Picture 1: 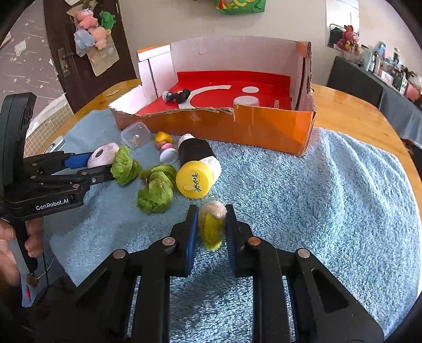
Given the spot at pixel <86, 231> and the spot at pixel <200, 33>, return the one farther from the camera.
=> The spot at pixel <200, 33>
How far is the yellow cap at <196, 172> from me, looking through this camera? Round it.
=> 5 inches
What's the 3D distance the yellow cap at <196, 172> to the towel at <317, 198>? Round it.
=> 4 inches
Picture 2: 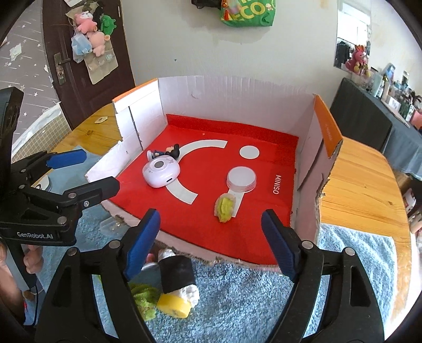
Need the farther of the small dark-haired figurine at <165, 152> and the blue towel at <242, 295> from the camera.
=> The small dark-haired figurine
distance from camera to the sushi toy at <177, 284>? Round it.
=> 5 inches
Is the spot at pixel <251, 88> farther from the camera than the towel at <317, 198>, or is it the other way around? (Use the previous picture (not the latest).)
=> The spot at pixel <251, 88>
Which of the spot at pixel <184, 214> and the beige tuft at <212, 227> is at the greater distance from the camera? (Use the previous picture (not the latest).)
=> The spot at pixel <184, 214>
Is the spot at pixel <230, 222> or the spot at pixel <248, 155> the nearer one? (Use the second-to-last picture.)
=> The spot at pixel <230, 222>
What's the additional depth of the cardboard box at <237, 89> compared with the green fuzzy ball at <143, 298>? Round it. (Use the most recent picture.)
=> 5 inches
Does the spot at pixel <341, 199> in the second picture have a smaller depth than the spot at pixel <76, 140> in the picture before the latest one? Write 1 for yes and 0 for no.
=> 1
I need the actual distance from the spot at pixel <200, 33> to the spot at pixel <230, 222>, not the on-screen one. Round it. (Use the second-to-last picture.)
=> 55 inches
